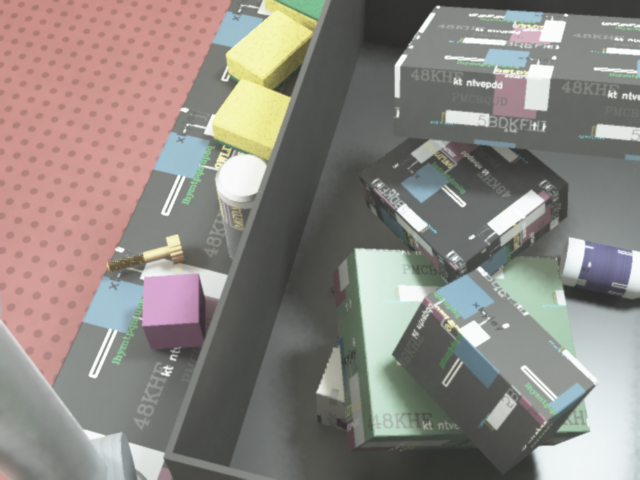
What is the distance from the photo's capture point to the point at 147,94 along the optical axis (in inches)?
78.22

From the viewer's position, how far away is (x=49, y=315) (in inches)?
67.67

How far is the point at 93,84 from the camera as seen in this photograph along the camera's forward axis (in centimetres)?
200.3

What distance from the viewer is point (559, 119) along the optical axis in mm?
710

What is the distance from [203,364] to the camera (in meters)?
0.662

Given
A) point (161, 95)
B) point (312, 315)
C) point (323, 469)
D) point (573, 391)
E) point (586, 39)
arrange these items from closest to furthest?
point (573, 391), point (586, 39), point (323, 469), point (312, 315), point (161, 95)

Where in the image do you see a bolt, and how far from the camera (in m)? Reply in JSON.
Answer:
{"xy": [151, 256], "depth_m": 0.940}

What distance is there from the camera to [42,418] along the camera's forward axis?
1.772ft

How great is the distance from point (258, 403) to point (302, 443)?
5.7 centimetres

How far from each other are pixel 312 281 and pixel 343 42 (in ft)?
0.816

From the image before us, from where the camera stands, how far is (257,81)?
1.047 m

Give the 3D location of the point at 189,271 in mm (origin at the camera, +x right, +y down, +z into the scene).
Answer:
(-133, 32, 953)

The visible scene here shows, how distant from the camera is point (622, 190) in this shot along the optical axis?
994 mm

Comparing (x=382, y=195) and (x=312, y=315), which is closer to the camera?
(x=382, y=195)

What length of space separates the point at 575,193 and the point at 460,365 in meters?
0.388

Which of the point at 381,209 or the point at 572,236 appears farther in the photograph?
the point at 572,236

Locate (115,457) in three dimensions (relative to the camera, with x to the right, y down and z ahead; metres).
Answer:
(-0.154, 0.164, 0.704)

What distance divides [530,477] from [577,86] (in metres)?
0.357
